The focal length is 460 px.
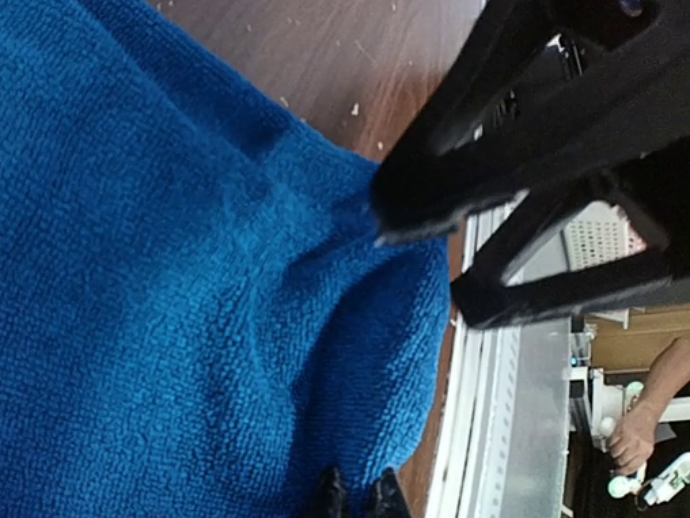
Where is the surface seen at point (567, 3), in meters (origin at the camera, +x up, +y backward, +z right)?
(0.054, -0.078, 0.047)

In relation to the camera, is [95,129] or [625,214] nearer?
[95,129]

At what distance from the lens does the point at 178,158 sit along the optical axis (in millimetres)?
80

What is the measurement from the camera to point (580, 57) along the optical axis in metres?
0.322

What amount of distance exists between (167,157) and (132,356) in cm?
3.6

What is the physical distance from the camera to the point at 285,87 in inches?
5.13

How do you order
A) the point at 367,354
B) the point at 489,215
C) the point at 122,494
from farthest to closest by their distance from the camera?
the point at 489,215 → the point at 367,354 → the point at 122,494

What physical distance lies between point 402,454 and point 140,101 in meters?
0.086

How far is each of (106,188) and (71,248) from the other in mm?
12

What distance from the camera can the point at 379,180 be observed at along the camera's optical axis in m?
0.088

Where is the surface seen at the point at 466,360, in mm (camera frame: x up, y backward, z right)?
(-56, -240, 66)

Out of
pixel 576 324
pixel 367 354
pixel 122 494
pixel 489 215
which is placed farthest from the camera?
pixel 576 324

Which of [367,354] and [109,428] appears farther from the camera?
[367,354]

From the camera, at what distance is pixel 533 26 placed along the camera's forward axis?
8.4 centimetres

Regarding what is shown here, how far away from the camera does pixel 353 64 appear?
167 millimetres

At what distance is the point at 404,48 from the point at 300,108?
0.352ft

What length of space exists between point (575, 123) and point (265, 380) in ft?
0.243

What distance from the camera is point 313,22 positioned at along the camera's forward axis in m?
0.146

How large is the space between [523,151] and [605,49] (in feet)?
0.116

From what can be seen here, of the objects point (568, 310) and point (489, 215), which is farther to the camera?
point (489, 215)

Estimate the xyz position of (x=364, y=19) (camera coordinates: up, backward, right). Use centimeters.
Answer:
(10.4, -18.0, 0.8)

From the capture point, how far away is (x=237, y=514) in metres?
0.078

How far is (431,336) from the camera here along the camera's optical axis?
102mm
